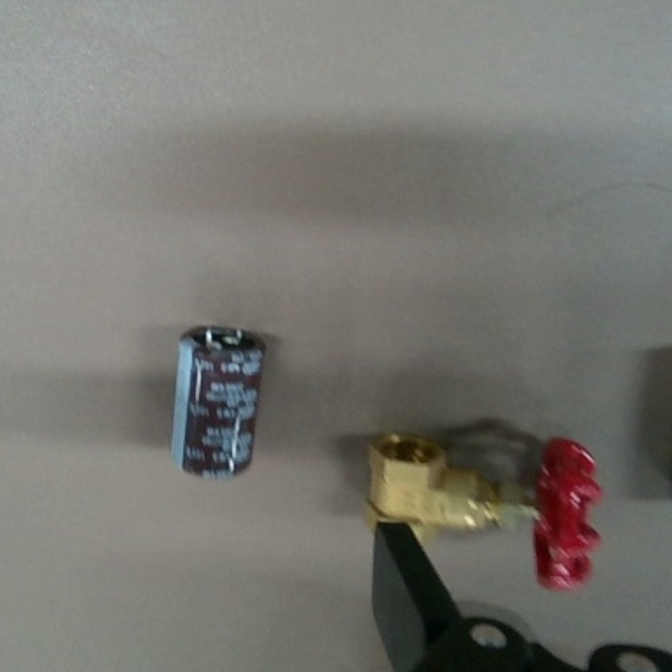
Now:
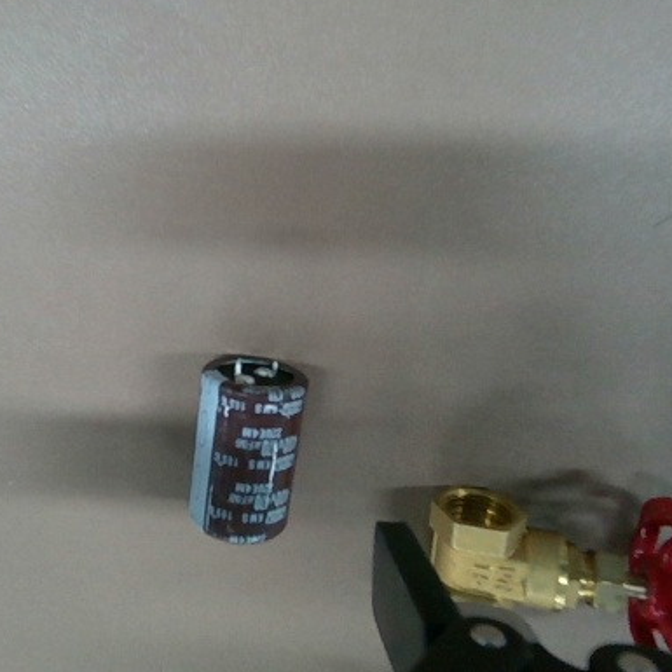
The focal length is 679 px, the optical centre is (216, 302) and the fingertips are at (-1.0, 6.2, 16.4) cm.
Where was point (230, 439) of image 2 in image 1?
[202, 394]
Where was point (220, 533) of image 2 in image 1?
[195, 469]
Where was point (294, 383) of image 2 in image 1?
[254, 347]
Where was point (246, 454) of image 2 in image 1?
[215, 405]
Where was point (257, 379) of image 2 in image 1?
[224, 345]
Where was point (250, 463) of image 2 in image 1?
[218, 412]
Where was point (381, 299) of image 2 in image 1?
[327, 277]
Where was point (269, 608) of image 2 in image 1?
[238, 533]
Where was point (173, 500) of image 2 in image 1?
[158, 445]
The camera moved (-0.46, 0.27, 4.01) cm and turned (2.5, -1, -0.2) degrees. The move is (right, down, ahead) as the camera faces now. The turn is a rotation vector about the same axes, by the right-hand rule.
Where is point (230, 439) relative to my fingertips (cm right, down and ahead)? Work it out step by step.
Match in image 1: (202, 394)
Lens distortion: small
Without the rotation = (202, 394) rotated by (-2.5, 1, 0.2) degrees = (213, 424)
Disparity in x = 213 - 230 = -17 px
Pixels from centre = 213 - 216 = -3 px
Depth = (focal length · move right - pixels from centre · move ahead) / disparity = (679 · (-0.46) - (-3) · 4.01) / (-17) = (-312.34 - (-12.03)) / (-17) = -300.31 / (-17) = 17.7 cm
Right of the camera = (x - centre x) · depth / focal length = (230 - 216) · 17.7 / 679 = 0.4 cm
Down from the camera = (y - centre y) · depth / focal length = (439 - 302) · 17.7 / 679 = 3.6 cm
From the fingertips = (right, down, depth) - fingertips = (0.4, 3.6, 17.7) - (-1.0, 6.2, 16.4) = (1.4, -2.6, 1.3) cm
Between the fingers? no
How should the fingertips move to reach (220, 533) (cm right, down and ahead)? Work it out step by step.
Match in image 1: (195, 469)
Lens distortion: small
Without the rotation = (195, 469) rotated by (-2.5, 1, 0.2) degrees = (206, 501)
Disparity in y = 501 - 533 = -32 px
Pixels from centre = 501 - 302 = 199 px
Depth = (focal length · move down - pixels from centre · move ahead) / disparity = (679 · 0.27 - 199 · 4.01) / (-32) = (183.33 - 797.99) / (-32) = -614.66 / (-32) = 19.2 cm
Right of the camera = (x - centre x) · depth / focal length = (220 - 216) · 19.2 / 679 = 0.1 cm
Down from the camera = (y - centre y) · depth / focal length = (533 - 302) · 19.2 / 679 = 6.5 cm
From the fingertips = (right, down, depth) - fingertips = (0.1, 6.5, 19.2) - (-1.0, 6.2, 16.4) = (1.1, 0.3, 2.8) cm
Between the fingers? no
